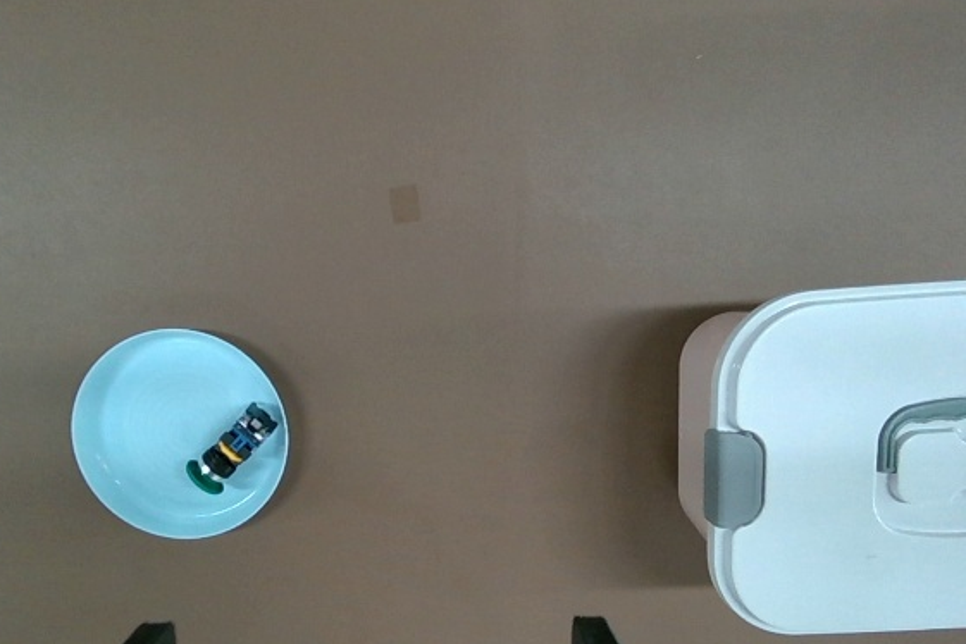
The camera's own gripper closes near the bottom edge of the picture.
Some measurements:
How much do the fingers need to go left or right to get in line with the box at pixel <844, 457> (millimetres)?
Right by 291 millimetres.
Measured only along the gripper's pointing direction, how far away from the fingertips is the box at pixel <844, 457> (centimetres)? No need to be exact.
28 centimetres.
